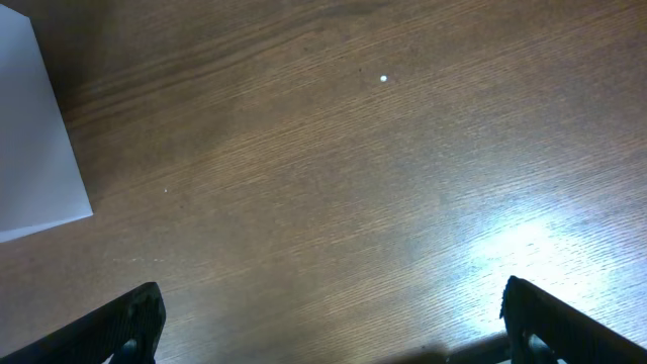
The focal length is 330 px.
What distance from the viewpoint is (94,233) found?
0.305 meters

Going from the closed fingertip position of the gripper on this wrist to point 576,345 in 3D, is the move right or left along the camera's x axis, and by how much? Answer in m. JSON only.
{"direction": "right", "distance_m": 0.046}

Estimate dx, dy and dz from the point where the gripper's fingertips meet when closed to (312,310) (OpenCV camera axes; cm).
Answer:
(-0.7, 8.4, 20.6)

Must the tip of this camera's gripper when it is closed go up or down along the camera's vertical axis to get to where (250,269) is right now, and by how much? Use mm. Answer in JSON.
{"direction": "down", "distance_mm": 46}

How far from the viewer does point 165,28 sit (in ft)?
0.967

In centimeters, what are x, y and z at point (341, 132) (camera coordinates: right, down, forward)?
(1.8, -4.3, 29.3)

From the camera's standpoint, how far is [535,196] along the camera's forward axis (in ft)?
0.948

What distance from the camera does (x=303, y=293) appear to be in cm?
30.0

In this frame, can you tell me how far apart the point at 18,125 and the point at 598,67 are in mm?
482

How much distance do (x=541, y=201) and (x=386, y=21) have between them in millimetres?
210

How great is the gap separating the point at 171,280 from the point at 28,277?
13.8 cm

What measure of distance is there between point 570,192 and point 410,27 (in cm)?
20.3

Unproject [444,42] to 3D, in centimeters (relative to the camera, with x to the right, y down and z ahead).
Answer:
(10.9, -12.1, 28.6)

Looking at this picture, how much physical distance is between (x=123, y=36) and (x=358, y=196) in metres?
0.258

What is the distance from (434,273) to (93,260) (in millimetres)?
316

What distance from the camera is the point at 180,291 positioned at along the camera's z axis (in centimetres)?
30.4

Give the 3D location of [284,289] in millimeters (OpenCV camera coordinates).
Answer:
(-33, 100, 300)

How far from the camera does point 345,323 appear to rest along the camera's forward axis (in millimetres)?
300

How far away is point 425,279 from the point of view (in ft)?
0.970

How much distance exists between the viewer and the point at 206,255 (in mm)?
302

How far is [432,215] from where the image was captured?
0.961 feet

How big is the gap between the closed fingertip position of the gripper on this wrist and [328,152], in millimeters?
208
